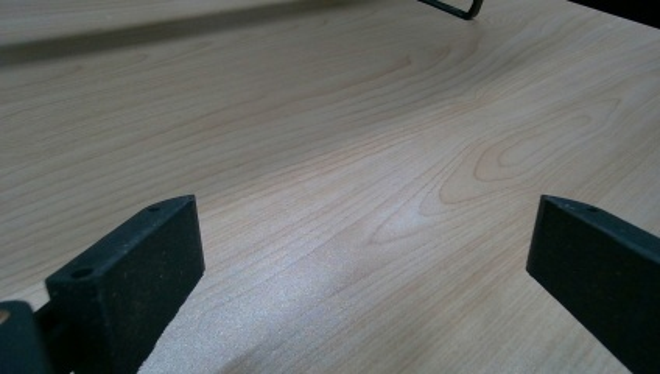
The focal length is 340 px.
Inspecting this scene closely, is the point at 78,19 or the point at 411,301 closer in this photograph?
the point at 411,301

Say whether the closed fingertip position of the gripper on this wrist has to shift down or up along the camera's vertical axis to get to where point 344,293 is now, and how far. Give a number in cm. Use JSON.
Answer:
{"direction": "down", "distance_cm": 3.0}

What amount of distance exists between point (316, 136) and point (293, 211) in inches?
2.14

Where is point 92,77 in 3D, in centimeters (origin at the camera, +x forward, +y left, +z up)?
(20.6, 14.6, 6.8)

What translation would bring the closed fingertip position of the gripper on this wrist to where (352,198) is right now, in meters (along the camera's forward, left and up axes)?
(0.038, 0.000, 0.002)

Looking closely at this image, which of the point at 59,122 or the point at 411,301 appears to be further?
the point at 59,122

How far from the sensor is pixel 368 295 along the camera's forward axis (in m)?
0.120

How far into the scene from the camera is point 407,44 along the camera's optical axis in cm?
28.3

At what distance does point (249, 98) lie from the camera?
0.666 ft

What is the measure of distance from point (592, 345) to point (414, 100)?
155 mm

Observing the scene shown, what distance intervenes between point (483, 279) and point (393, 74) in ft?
0.534

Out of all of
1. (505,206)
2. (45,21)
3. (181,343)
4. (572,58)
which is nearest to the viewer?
(181,343)

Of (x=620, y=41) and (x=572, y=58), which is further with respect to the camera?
(x=620, y=41)

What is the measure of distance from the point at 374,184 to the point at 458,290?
2.32 inches

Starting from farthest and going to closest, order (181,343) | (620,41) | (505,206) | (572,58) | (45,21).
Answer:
1. (620,41)
2. (572,58)
3. (45,21)
4. (505,206)
5. (181,343)

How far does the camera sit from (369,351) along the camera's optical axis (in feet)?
0.348

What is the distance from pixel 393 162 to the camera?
0.171 m

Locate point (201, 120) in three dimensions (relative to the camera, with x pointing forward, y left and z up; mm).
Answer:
(183, 70, 36)

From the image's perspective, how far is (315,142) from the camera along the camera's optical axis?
0.178m

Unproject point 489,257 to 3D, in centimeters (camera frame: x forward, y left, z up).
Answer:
(13.6, -6.4, -2.8)

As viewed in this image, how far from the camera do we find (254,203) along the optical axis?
0.144 metres

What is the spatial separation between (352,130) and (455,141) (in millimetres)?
58

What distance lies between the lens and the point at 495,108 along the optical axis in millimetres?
220

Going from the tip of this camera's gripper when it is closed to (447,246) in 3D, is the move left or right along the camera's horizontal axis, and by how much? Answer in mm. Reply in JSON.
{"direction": "right", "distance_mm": 38}

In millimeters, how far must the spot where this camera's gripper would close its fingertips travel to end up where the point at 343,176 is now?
49

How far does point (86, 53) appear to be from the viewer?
226 millimetres

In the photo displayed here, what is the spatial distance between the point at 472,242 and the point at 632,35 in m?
0.378
